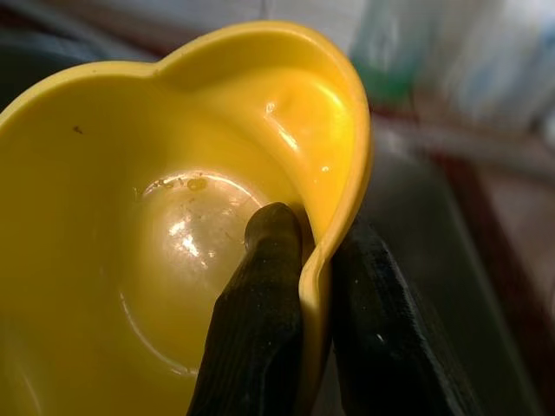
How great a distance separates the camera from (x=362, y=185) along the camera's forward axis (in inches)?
2.45

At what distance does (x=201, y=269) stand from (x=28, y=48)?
0.831 ft

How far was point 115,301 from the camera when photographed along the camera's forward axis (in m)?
0.121

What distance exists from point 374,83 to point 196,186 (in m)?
0.213

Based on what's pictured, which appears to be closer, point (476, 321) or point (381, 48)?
point (476, 321)

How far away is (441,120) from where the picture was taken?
0.298 m

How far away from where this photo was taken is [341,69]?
65 mm

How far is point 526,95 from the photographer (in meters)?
0.268

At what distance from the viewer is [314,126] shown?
7.7 cm

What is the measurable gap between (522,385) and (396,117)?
0.201 metres

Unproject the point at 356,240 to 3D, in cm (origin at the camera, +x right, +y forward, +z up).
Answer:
(1.6, 7.0, -0.7)

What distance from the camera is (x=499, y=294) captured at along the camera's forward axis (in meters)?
0.178

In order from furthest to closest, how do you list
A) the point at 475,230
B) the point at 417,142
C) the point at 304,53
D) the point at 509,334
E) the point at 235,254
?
the point at 417,142 → the point at 475,230 → the point at 509,334 → the point at 235,254 → the point at 304,53

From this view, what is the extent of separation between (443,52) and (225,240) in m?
0.305

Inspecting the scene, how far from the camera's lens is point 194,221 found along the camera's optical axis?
122 mm

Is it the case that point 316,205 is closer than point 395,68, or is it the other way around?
point 316,205

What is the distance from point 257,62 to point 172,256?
2.89 inches

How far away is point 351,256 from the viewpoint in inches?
2.65

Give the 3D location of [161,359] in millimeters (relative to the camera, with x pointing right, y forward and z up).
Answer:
(-38, 116, -52)

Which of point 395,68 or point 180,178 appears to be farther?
point 395,68

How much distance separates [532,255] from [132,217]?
0.212 meters

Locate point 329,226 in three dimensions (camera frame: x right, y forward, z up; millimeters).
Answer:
(10, 64, -4)

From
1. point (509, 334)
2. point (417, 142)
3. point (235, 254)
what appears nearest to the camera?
point (235, 254)
